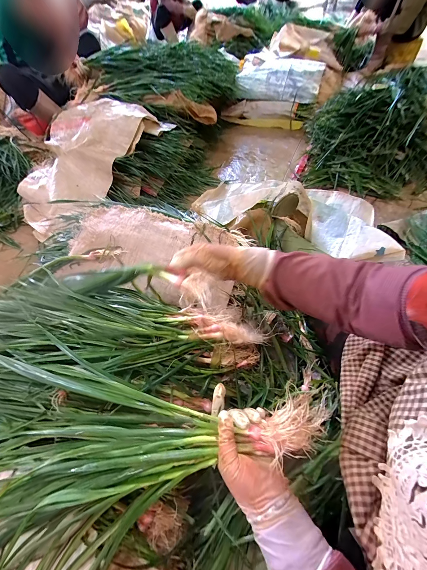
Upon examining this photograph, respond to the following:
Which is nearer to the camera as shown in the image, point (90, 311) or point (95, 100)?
point (90, 311)

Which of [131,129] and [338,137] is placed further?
[338,137]

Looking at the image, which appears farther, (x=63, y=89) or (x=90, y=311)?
(x=63, y=89)

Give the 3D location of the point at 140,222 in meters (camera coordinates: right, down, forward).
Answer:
(-0.184, -0.157, 0.592)

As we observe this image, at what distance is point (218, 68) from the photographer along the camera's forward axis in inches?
49.00

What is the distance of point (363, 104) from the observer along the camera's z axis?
1.084 metres

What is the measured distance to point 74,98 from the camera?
1.249m

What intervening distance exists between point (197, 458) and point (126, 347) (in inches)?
8.86

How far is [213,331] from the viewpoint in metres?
0.457

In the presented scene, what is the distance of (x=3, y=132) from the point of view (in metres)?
1.262

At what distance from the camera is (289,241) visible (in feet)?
2.537

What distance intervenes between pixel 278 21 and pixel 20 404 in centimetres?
289.4

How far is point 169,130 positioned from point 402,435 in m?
1.235

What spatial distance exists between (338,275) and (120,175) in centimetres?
97.0

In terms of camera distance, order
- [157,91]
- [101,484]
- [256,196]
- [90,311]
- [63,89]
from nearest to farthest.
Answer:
[101,484]
[90,311]
[256,196]
[157,91]
[63,89]

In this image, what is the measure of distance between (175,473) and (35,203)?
1.214 m

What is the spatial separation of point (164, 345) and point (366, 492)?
1.139 ft

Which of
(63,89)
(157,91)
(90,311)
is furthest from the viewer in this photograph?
(63,89)

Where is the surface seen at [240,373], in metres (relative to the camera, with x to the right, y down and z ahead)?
(0.057, 0.188, 0.501)

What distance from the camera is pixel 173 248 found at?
1.836 ft

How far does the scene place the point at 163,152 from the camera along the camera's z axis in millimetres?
1011

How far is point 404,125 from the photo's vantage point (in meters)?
0.964

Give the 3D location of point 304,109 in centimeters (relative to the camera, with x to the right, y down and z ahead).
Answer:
(54.8, -105.3, 141.4)
